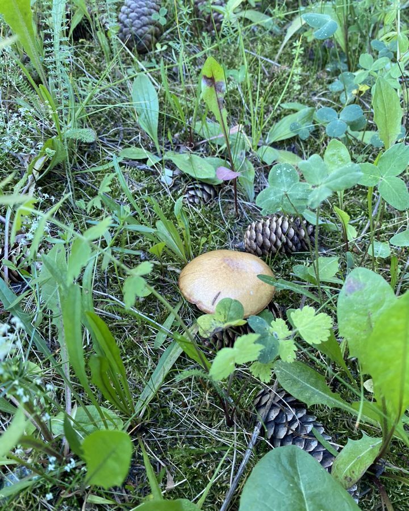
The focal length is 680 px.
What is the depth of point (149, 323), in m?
0.482
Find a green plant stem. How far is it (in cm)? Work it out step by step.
Position in the image: (371, 221)
Edges: (370, 186), (372, 270)
Span in the image = √((372 - 370)² + (270 - 186)²) = 84 px
True span ≈ 6.1 cm
Depth = focal length × true span / span in the image = 680 × 6.1 / 84 = 49.4 cm
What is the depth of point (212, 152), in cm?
58.4
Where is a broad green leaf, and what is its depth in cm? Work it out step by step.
Position in the image: (362, 306)
Edges: (350, 354), (372, 271)
Span in the image = √((372 - 350)² + (354 - 271)²) = 86 px
True span ≈ 5.1 cm
Depth = focal length × true span / span in the image = 680 × 5.1 / 86 = 40.3 cm
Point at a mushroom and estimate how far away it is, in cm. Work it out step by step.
Position in the image: (226, 281)
Edges: (179, 277), (274, 288)
Span in the image = √((274 - 179)² + (288 - 277)²) = 96 px
True span ≈ 6.7 cm
Depth = focal length × true span / span in the image = 680 × 6.7 / 96 = 47.5 cm
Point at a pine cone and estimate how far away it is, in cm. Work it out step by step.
Position in the image: (294, 427)
Edges: (258, 393), (358, 492)
Span in the image = √((358 - 258)² + (492 - 393)²) = 141 px
True span ≈ 9.1 cm
Depth = focal length × true span / span in the image = 680 × 9.1 / 141 = 43.9 cm
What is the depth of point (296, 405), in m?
0.450
